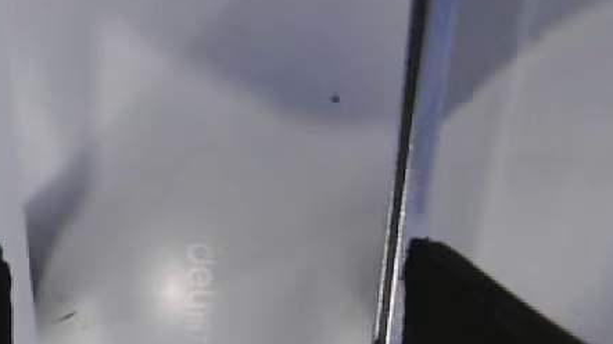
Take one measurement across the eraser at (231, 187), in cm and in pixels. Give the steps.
Physical size: about 6.2 cm
Edge pixels: (28, 187), (393, 187)
Apparent size = 393 - 28 = 365 px
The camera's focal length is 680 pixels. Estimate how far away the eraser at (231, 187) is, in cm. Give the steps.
Depth = focal length * physical size / apparent size = 680 * 6.2 / 365 = 11.6 cm
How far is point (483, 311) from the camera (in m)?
0.091
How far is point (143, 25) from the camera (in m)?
0.110
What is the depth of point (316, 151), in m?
0.112
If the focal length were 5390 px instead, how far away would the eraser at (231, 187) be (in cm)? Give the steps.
Depth = focal length * physical size / apparent size = 5390 * 6.2 / 365 = 91.6 cm
